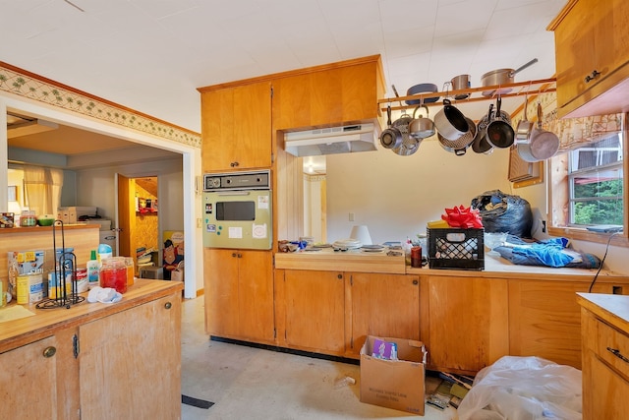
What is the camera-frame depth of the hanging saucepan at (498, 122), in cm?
203.1
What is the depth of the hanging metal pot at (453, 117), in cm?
203.9
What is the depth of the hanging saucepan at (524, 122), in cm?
196.7
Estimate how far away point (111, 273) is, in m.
1.343
